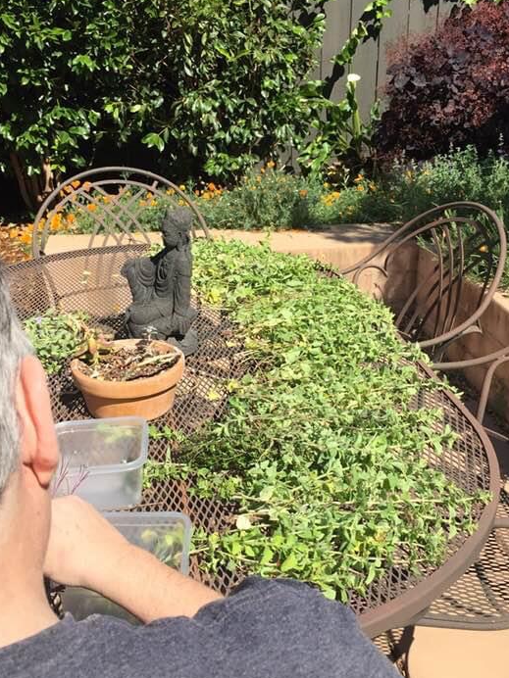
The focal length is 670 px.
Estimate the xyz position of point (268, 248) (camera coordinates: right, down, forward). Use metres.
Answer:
(0.06, -0.43, 3.19)

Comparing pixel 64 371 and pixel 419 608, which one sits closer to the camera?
pixel 419 608

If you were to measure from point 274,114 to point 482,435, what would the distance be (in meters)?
5.32

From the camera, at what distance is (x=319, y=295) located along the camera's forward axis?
2550 mm

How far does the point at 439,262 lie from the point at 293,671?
103 inches

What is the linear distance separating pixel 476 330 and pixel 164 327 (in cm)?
142

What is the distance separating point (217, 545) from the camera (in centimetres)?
131

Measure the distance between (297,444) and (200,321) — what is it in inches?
42.6

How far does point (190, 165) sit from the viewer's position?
668 centimetres

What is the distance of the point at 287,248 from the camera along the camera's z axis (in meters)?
4.80

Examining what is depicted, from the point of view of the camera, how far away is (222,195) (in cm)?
614

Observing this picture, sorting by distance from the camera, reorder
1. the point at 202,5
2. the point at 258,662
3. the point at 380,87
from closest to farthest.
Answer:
the point at 258,662
the point at 202,5
the point at 380,87

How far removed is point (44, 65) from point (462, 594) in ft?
17.5

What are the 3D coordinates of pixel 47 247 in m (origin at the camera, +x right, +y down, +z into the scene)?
(-1.48, -0.65, 4.73)

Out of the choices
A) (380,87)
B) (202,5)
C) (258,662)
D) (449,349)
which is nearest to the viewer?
(258,662)

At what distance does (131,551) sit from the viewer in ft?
3.55

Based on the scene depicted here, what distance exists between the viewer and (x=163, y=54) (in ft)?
19.8

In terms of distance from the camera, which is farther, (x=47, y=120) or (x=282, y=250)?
(x=47, y=120)

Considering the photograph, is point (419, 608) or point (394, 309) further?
point (394, 309)

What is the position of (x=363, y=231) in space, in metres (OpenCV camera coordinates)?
(0.87, -0.86, 5.40)

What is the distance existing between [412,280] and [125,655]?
4.57 metres

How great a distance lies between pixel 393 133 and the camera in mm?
6957

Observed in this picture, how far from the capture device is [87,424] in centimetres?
170
